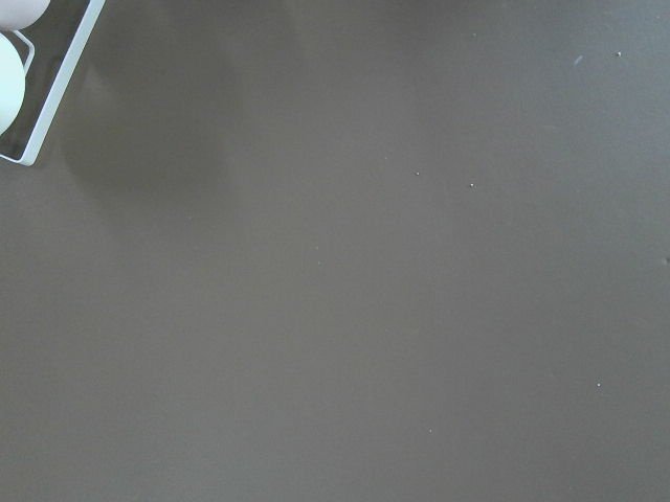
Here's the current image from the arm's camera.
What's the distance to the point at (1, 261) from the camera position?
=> 14.4 inches.
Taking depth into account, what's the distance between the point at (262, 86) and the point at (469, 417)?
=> 11.6 inches.
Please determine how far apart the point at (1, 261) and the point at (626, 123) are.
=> 19.1 inches.
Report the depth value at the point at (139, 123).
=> 14.4 inches.
